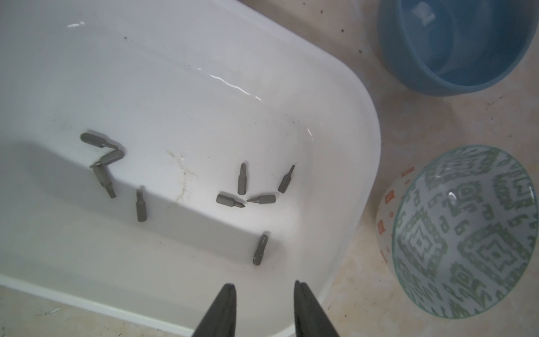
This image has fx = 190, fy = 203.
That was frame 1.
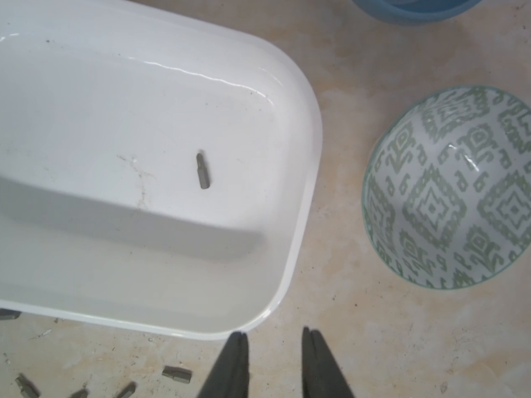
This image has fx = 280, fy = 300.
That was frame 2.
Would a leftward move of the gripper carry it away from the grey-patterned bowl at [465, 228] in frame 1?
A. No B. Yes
B. Yes
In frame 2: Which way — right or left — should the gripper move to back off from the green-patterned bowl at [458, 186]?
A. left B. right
A. left
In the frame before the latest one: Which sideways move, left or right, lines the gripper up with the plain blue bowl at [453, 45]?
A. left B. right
B. right
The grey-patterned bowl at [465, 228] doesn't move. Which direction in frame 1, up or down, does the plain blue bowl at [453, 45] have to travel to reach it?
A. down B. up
A. down
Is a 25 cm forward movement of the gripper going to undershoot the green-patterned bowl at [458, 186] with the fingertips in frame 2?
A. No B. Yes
A. No
